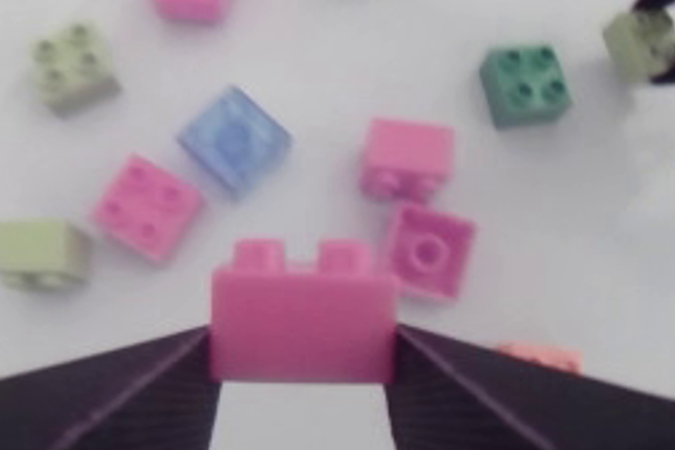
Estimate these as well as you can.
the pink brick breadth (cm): 2
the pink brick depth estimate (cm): 10
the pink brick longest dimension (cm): 3
